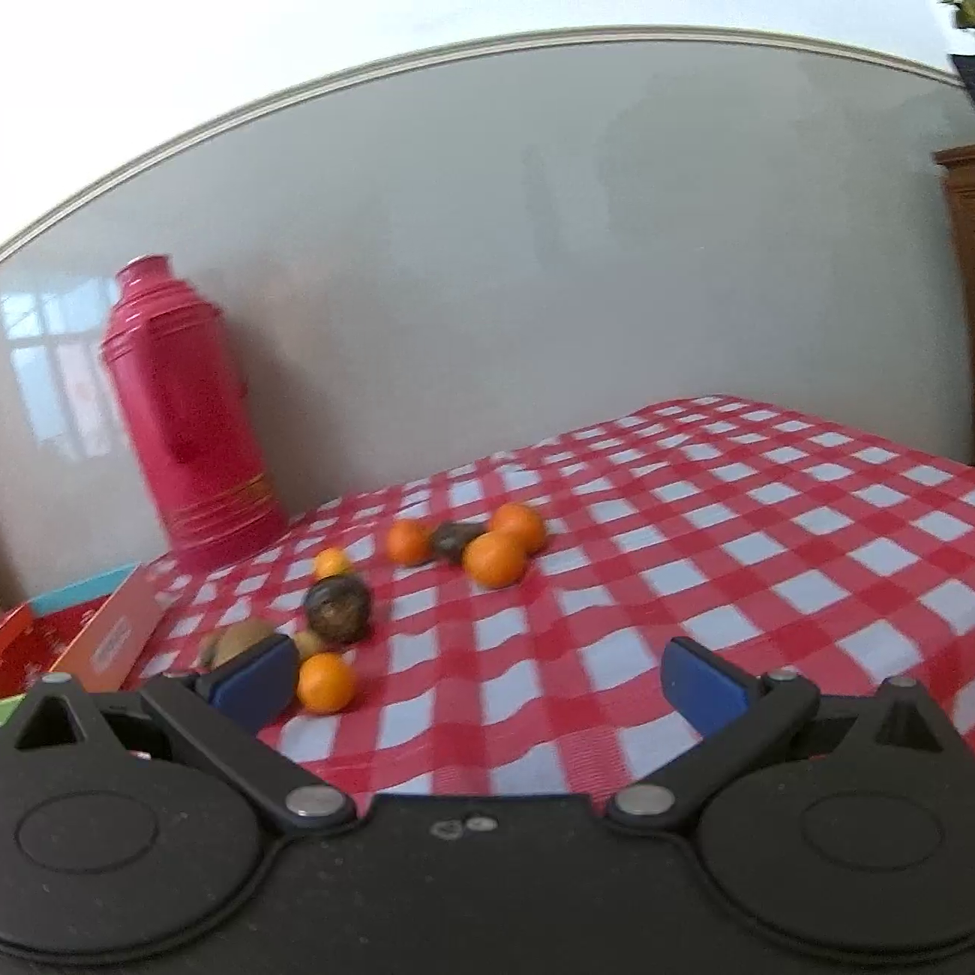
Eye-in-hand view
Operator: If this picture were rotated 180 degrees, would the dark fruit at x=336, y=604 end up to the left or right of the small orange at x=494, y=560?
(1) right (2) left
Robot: (1) right
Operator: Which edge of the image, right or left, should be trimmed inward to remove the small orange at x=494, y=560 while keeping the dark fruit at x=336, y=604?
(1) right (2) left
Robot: (1) right
